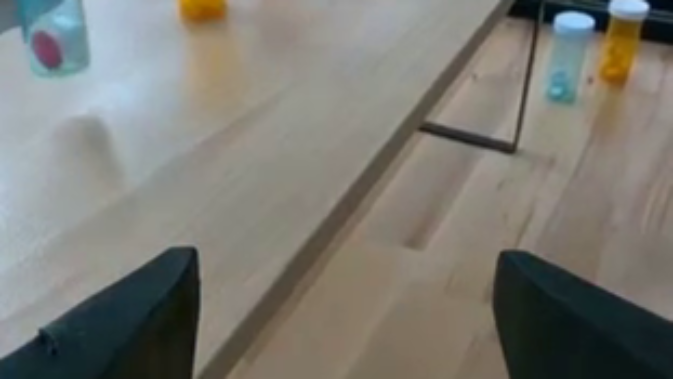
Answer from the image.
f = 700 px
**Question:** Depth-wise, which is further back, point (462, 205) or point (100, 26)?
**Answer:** point (462, 205)

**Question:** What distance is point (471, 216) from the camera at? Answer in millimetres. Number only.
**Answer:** 430

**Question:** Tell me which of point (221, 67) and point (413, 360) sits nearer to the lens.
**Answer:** point (221, 67)

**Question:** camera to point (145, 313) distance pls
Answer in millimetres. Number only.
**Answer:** 79

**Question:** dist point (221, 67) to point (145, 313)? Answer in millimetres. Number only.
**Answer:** 213

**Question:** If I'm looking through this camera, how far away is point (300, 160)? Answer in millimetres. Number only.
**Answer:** 230

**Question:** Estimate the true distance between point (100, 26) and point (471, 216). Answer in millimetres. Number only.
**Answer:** 240

